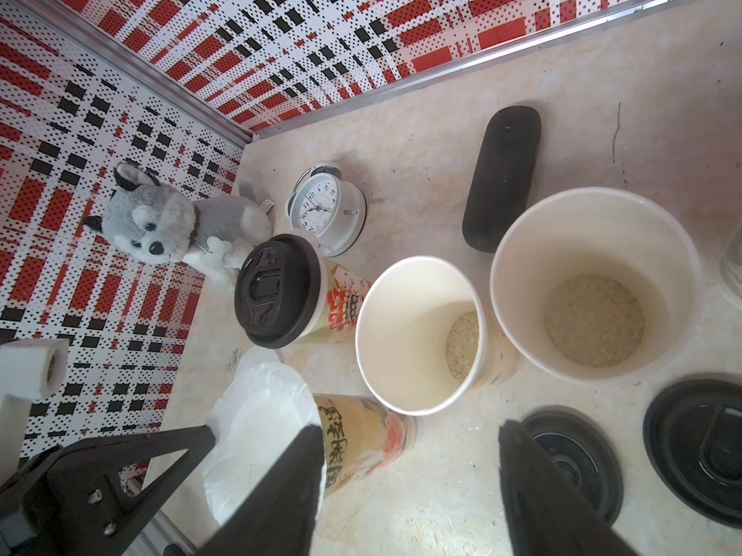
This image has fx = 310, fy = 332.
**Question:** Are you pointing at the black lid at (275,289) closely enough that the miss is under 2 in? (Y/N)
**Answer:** N

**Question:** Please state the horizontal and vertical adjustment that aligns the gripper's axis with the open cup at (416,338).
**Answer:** Shift 0.6 cm right and 7.5 cm down.

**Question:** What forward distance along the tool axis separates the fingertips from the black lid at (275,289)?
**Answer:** About 15.9 cm along the axis.

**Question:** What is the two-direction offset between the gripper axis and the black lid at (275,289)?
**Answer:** Shift 10.9 cm left and 3.7 cm down.

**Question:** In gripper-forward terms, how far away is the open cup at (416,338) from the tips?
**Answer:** 15.0 cm more.

